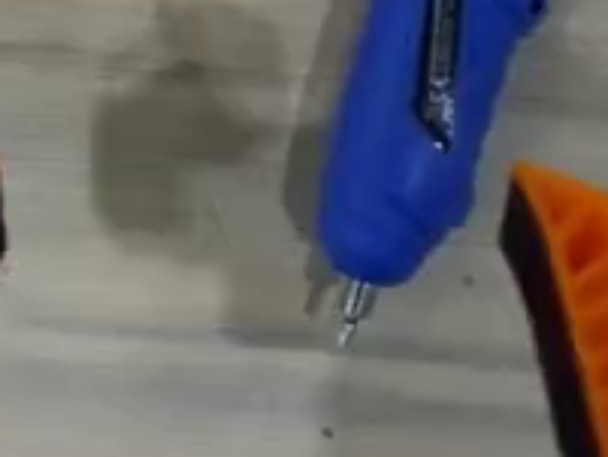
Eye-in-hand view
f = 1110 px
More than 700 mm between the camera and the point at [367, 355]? no
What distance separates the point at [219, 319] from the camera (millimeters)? It's 381 mm away.
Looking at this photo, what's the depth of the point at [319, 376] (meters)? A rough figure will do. Depth: 0.39 m.
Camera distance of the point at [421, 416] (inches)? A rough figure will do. Estimated at 15 in.
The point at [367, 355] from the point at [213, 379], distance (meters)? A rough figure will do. Close to 0.05 m.
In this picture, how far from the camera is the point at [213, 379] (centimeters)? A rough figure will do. 39 cm from the camera.
